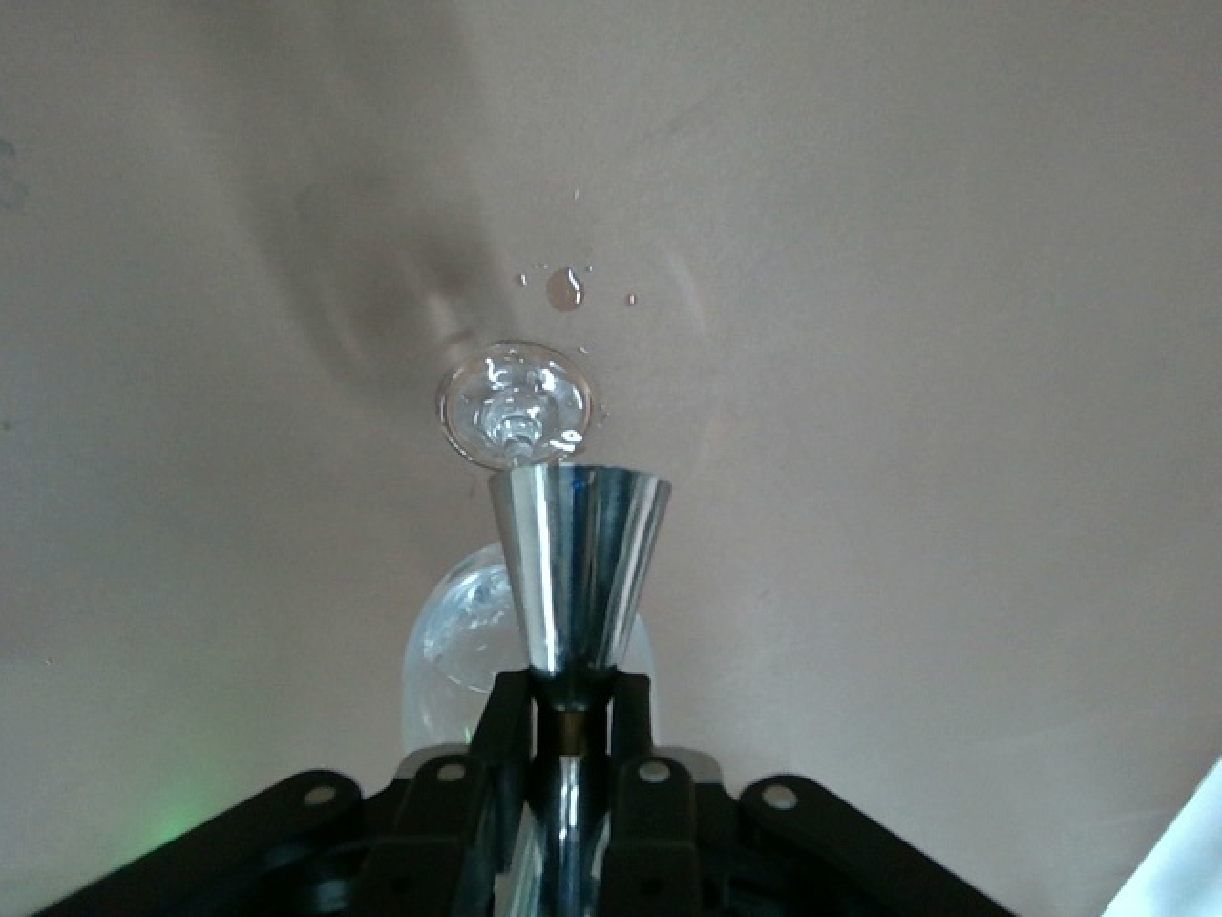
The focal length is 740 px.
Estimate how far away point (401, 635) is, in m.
0.425
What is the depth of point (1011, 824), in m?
0.738
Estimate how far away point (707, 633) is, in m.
0.462
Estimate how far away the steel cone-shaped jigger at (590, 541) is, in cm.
15.9
